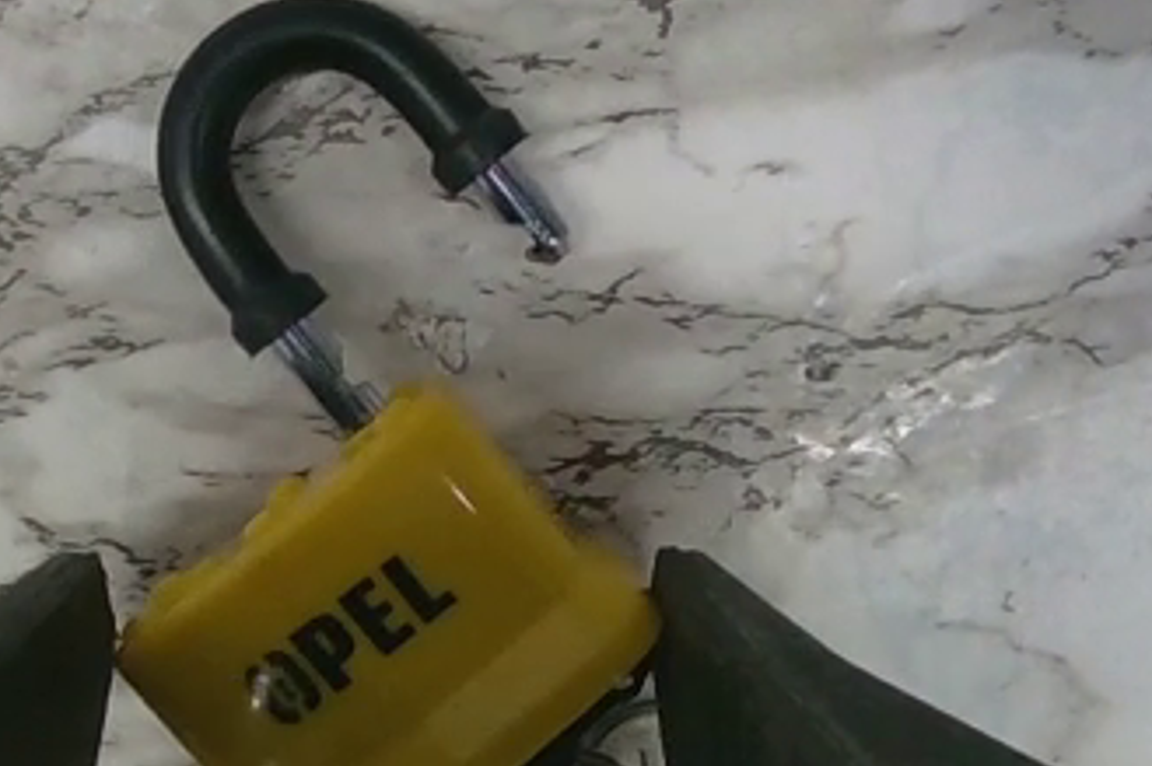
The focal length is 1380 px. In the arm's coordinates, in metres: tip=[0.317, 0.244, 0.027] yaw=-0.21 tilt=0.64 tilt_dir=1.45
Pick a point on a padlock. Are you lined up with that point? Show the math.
Padlock: pixel (390, 666)
Going straight down, the gripper lands at: (376, 591)
Gap right in the image ≈ 0.003 m
Gap up in the image ≈ -0.001 m
Image right, in the arm's axes = (cos(yaw), sin(yaw)) = (cos(-0.21), sin(-0.21)) = (0.978, -0.208)
Image up, in the arm's axes = (-sin(yaw), cos(yaw)) = (0.208, 0.978)
Move = gap right × image right + gap up × image up = 0.003 × (0.978, -0.208) + (-0.001) × (0.208, 0.978) = (0.003, -0.002) m
Goal = tip + move = (0.317, 0.244) + (0.003, -0.002) = (0.320, 0.242) m
Distance to move = √(0.003² + (-0.002)²) = 0.004 m
Lined up (within 0.02 m)? 0.004 < 0.02, so yes
